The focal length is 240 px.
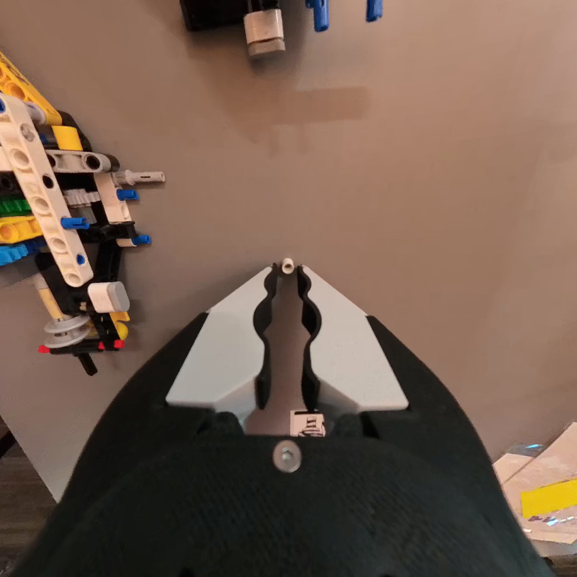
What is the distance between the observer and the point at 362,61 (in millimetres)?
113

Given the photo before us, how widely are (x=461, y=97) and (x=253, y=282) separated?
0.139 metres

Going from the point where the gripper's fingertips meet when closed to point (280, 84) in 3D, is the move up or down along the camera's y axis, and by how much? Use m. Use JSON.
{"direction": "up", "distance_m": 0.083}

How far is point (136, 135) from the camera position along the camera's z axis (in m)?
0.120

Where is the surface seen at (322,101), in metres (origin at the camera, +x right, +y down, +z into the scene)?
(0.017, -0.092, 0.119)

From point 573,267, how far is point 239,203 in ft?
0.759

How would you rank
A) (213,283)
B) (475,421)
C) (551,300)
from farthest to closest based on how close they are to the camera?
(475,421), (551,300), (213,283)

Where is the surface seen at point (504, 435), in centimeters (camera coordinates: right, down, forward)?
(22.3, 15.1, 25.0)

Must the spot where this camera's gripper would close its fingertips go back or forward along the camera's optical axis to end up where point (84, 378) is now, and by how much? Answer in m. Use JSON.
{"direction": "forward", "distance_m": 0.031}

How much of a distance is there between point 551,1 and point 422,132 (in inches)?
2.68

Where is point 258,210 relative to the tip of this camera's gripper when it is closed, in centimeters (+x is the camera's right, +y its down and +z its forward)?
(-1.7, -3.0, -1.3)

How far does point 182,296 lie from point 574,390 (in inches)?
13.97

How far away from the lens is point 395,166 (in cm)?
13.4

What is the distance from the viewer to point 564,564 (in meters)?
2.480

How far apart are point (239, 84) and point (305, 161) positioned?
0.046 m

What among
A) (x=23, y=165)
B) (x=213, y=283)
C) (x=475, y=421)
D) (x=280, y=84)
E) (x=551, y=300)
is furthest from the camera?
(x=475, y=421)

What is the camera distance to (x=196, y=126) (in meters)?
0.120

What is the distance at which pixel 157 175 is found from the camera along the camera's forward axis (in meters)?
0.123

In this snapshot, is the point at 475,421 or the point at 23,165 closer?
the point at 23,165

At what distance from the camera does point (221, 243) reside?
147 millimetres

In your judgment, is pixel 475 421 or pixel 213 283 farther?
pixel 475 421

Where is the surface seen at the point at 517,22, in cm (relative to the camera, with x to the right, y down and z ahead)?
(10.5, -12.1, 11.0)

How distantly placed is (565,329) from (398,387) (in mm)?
228

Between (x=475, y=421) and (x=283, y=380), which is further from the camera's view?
(x=475, y=421)

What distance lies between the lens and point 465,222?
0.493 feet

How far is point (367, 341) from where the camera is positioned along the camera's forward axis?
0.082 m

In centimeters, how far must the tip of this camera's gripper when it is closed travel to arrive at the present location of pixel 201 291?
6.0
